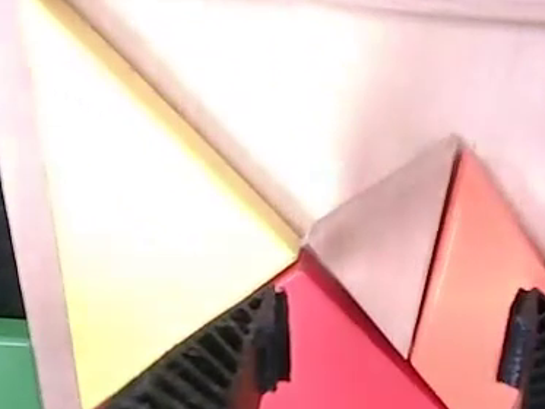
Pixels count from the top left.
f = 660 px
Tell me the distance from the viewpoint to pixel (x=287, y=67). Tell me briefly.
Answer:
Roughly 5.0 in.
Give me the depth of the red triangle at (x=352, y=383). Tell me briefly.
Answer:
5.8 in.
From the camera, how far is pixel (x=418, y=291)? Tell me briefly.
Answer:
Depth: 5.5 in.
